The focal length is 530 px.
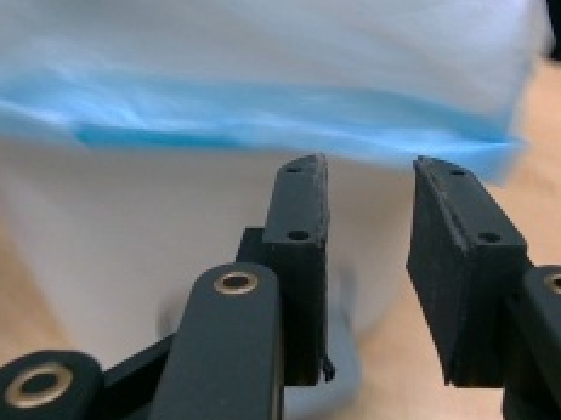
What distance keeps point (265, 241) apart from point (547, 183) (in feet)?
0.998

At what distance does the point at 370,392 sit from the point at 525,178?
184mm

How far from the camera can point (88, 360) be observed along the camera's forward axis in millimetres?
62

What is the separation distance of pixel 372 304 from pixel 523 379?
0.165 m

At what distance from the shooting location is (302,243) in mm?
74

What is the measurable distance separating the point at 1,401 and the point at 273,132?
0.314ft

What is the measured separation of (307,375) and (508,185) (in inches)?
11.27

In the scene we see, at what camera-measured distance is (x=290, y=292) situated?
0.250 ft

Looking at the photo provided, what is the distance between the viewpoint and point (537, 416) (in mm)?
66

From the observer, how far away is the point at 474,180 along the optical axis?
3.51 inches

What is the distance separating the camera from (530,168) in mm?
336

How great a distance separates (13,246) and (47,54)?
189mm

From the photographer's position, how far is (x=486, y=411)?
0.221 meters

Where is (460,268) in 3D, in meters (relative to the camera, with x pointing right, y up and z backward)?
(0.026, -0.008, -0.073)

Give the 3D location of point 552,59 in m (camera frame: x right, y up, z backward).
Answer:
(0.837, 0.463, -1.534)

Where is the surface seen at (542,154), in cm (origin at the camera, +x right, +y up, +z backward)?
(18.0, 3.8, -34.7)

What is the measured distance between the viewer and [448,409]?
22.3 cm

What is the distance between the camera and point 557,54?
1515 millimetres
